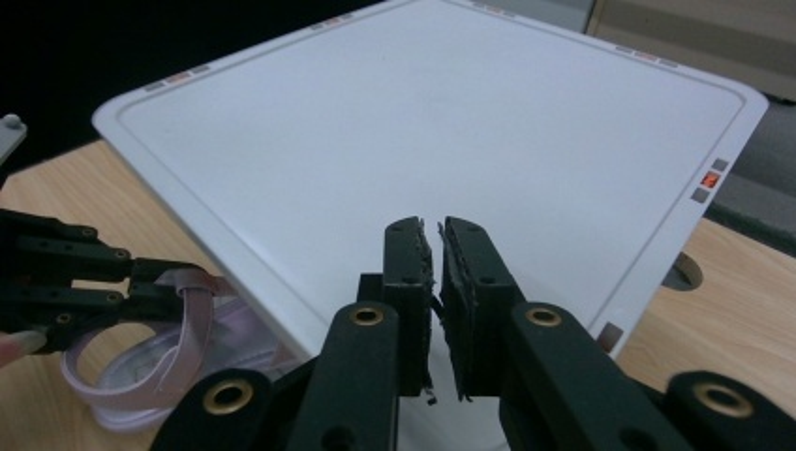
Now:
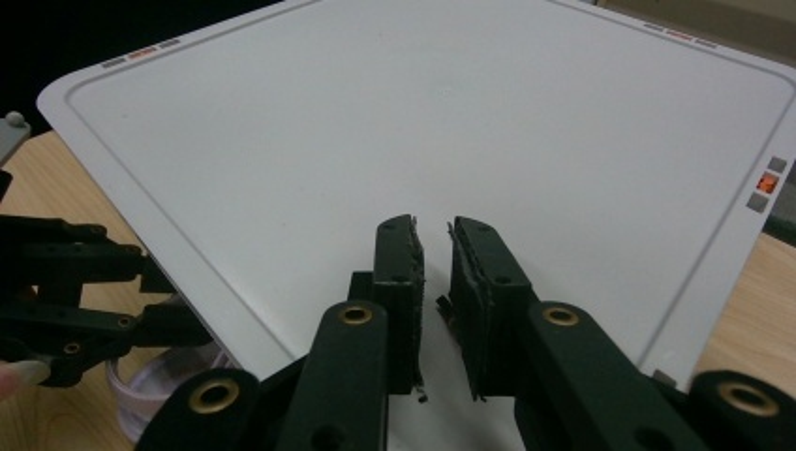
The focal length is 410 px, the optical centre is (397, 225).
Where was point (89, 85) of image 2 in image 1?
[135, 106]
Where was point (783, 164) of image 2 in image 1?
[725, 164]
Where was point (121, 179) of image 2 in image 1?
[170, 183]
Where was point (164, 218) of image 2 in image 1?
[209, 214]
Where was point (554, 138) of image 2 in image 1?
[533, 145]
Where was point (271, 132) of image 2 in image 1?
[293, 143]
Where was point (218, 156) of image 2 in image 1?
[250, 164]
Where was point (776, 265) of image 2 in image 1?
[753, 264]
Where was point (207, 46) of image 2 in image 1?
[233, 71]
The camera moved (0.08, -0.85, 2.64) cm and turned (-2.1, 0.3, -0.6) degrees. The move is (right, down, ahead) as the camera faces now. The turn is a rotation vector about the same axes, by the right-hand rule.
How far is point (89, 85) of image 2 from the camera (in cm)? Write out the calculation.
Match in image 1: (135, 106)
Lens distortion: small
Without the rotation = (135, 106) rotated by (2.1, -0.3, 0.6) degrees = (130, 86)
Disparity in x = 130 - 89 = 41 px
Pixels from centre = 130 - 397 = -267 px
Depth = (focal length * move right - pixels from centre * move ahead) / disparity = (410 * 0.08 - (-267) * 2.64) / 41 = (32.8 - (-704.88)) / 41 = 737.68 / 41 = 18.0 cm
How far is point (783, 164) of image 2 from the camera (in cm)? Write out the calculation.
Match in image 1: (725, 164)
Lens distortion: small
Without the rotation = (725, 164) rotated by (2.1, -0.3, 0.6) degrees = (724, 152)
Disparity in x = 724 - 783 = -59 px
Pixels from centre = 724 - 397 = 327 px
Depth = (focal length * move right - pixels from centre * move ahead) / disparity = (410 * 0.08 - 327 * 2.64) / (-59) = (32.8 - 863.28) / (-59) = -830.48 / (-59) = 14.1 cm
